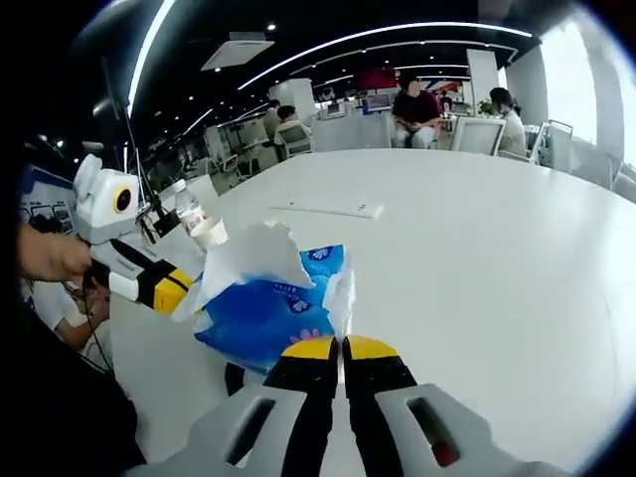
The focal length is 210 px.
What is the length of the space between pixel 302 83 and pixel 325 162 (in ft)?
16.079

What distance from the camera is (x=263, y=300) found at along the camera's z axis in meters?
0.123

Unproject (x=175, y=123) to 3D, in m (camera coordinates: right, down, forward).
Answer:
(-4.213, -3.089, 3.581)

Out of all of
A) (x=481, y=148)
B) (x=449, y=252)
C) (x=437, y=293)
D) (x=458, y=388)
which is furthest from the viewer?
(x=481, y=148)

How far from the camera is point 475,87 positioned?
2.870 metres

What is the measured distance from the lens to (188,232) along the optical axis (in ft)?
1.168

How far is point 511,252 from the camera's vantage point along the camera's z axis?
0.805ft

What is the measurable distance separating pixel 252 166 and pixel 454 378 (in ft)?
16.550

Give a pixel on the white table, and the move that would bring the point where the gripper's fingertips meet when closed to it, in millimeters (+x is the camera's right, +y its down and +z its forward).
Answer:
(477, 230), offset (236, -76, 181)

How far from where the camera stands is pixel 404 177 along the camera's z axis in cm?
55.8

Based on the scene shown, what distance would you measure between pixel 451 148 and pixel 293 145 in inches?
97.72

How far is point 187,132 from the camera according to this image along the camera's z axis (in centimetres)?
399.7

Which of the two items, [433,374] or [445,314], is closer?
[433,374]

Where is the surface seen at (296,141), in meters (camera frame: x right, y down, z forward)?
(-0.598, -1.495, 2.830)

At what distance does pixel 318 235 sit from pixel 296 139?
2.904 meters

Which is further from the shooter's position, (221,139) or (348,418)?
(221,139)

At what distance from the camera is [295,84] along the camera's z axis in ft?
13.013

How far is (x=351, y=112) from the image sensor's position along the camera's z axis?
3.116m
